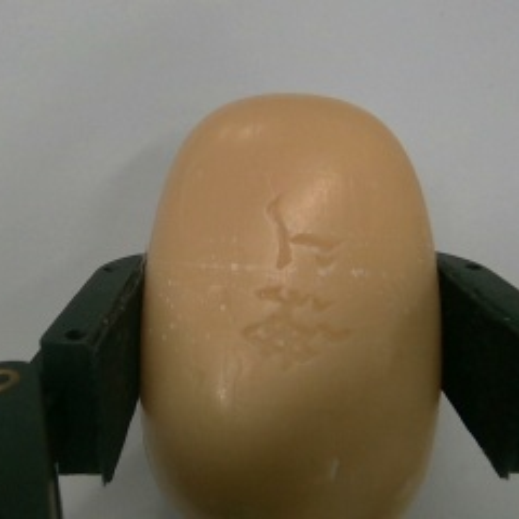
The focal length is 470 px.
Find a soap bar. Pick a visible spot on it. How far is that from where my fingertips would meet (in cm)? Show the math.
Where the fingertips would meet: pixel (278, 286), depth ≈ 11.2 cm
Soap bar: pixel (290, 340), depth ≈ 7.6 cm
Forward = object depth − fingertip depth = 7.6 − 11.2 = -3.6 cm
Right of the fingertips ≈ -0.1 cm
Down from the fingertips ≈ 0.7 cm
Distance = √(forward² + right² + down²) = √((-3.6)² + (-0.1)² + 0.7²) = 3.7 cm
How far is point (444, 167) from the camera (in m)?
0.141
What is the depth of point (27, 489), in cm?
4.9
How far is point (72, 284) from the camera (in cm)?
13.1
